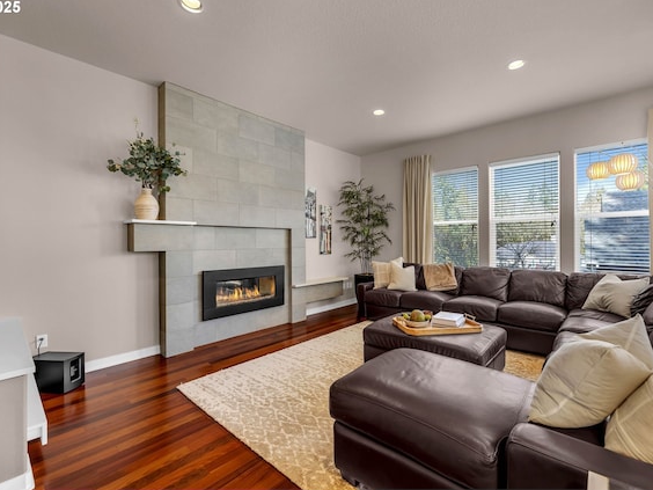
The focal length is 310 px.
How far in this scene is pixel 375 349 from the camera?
2.66 metres

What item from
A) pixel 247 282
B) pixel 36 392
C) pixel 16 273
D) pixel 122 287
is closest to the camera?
pixel 36 392

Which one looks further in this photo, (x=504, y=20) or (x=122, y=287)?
(x=122, y=287)

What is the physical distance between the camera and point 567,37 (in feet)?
7.85

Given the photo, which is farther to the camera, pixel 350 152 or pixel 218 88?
pixel 350 152

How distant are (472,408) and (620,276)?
3.00m

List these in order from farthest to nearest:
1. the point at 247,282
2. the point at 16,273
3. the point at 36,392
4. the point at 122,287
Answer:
1. the point at 247,282
2. the point at 122,287
3. the point at 16,273
4. the point at 36,392

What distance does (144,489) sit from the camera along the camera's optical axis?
150cm

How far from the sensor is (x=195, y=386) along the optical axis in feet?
8.34

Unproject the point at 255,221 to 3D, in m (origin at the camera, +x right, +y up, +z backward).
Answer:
(-0.91, 0.30, -4.03)

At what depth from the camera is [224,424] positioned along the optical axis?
201 centimetres

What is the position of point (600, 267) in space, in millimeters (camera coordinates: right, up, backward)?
(3322, -267, -3633)

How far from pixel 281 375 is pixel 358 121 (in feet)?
10.8

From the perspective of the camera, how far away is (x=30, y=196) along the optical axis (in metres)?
2.62

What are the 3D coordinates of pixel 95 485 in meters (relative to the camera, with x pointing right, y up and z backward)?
(-1.10, -1.15, -1.53)

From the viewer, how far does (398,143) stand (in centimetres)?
517

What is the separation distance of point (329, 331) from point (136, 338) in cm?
212

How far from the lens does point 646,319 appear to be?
2181 mm

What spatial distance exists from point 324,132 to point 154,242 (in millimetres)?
2833

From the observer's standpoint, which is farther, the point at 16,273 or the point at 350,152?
the point at 350,152

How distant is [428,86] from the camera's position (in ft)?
10.6

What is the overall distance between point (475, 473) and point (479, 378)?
0.57 meters

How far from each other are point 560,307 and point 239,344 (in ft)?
11.7
